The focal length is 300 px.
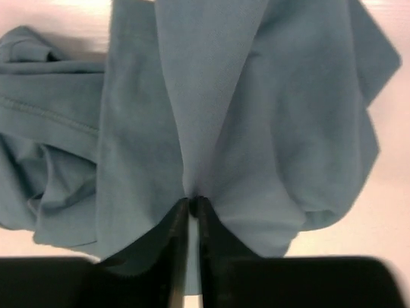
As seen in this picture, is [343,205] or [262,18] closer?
[262,18]

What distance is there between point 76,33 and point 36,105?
0.189 ft

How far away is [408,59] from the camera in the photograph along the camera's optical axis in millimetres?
189

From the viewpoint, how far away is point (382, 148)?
8.74 inches

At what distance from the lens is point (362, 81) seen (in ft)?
0.601

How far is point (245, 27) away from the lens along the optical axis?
16.6 centimetres

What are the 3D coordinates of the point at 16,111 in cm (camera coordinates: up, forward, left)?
(2.4, 17.3, 11.0)

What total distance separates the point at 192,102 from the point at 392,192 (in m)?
0.184

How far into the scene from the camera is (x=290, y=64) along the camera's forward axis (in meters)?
0.180

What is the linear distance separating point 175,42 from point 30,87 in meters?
0.087

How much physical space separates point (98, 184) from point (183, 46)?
10.2 centimetres

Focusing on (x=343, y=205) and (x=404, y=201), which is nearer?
(x=343, y=205)

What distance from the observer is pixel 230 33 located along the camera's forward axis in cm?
16.6

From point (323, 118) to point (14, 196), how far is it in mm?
236

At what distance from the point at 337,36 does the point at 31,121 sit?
18.4cm

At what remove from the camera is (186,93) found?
0.554ft

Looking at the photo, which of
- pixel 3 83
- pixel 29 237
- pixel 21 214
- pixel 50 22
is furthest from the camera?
pixel 29 237

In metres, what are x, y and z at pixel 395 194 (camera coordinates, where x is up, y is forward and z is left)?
(-0.033, 0.242, -0.156)

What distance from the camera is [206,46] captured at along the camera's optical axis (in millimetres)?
167

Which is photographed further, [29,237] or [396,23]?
[29,237]

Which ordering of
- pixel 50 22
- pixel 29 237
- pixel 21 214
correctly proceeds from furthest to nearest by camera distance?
1. pixel 29 237
2. pixel 21 214
3. pixel 50 22

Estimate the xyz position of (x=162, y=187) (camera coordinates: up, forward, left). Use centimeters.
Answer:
(-2.2, 19.5, 2.8)

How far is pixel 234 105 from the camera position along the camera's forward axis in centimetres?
18.1
